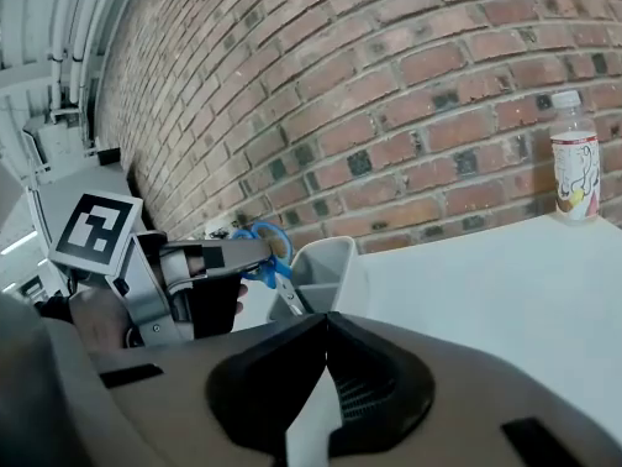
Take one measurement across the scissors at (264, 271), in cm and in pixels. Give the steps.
Real size ≈ 4.9 cm
Endpoints: (245, 277), (289, 265)
Size in pixels = sqrt((289 - 245)^2 + (277 - 265)^2) = 46 px
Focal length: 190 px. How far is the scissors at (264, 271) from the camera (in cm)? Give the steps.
Depth = focal length * real size / size in pixels = 190 * 4.9 / 46 = 20.2 cm
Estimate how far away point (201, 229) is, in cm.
63.0
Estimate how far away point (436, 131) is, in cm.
26.0
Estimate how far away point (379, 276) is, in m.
0.29
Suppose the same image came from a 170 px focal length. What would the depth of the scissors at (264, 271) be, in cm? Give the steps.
Depth = focal length * real size / size in pixels = 170 * 4.9 / 46 = 18.1 cm
